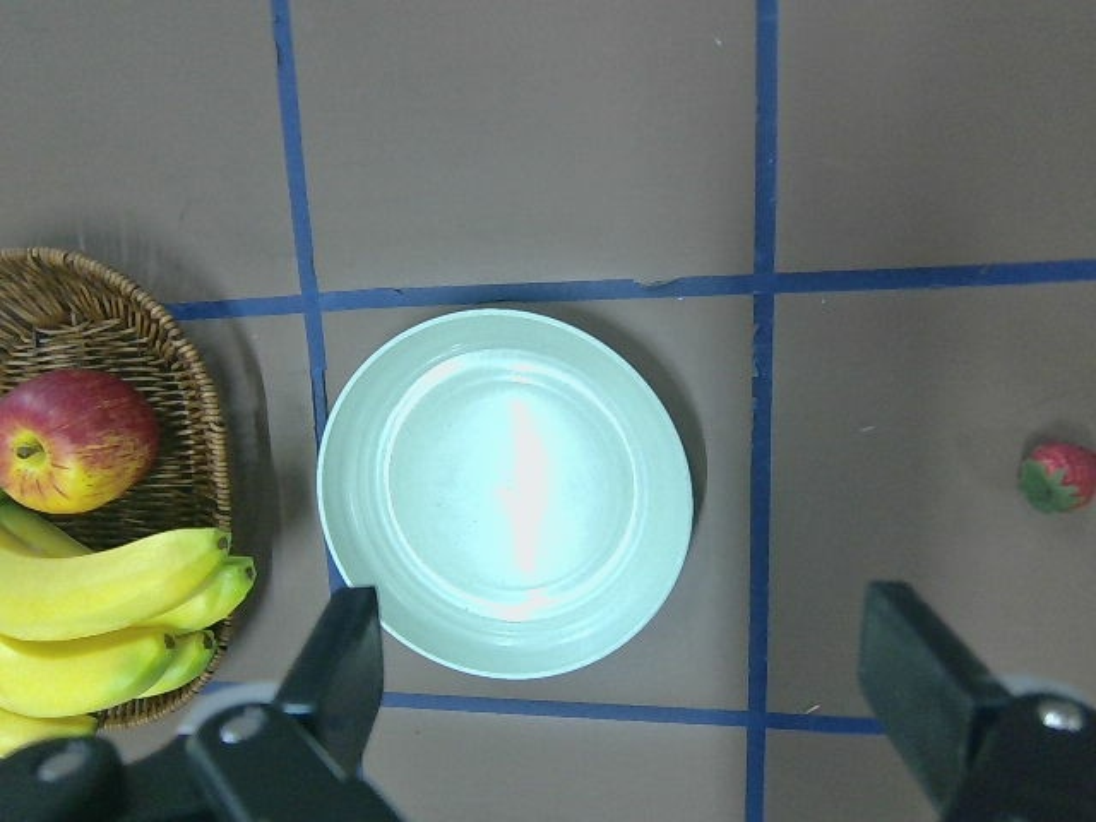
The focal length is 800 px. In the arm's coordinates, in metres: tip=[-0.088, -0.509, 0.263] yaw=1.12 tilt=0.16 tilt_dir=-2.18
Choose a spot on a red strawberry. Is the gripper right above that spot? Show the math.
Red strawberry: at (1059, 470)
Spot straight below the gripper: (675, 392)
Gap right in the image: about 0.174 m
Gap up in the image: about -0.030 m
Image right, in the arm's axes = (cos(yaw), sin(yaw)) = (cos(1.12), sin(1.12)) = (0.436, 0.900)
Image up, in the arm's axes = (-sin(yaw), cos(yaw)) = (-0.900, 0.436)
Move = gap right * image right + gap up * image up = 0.174 * (0.436, 0.900) + (-0.030) * (-0.900, 0.436) = (0.103, 0.144) m
New position = tip + move = (-0.088, -0.509) + (0.103, 0.144) = (0.015, -0.365) m
Distance to move = sqrt(0.103^2 + 0.144^2) = 0.177 m
Lined up (within 0.02 m)? 0.177 >= 0.02, so no
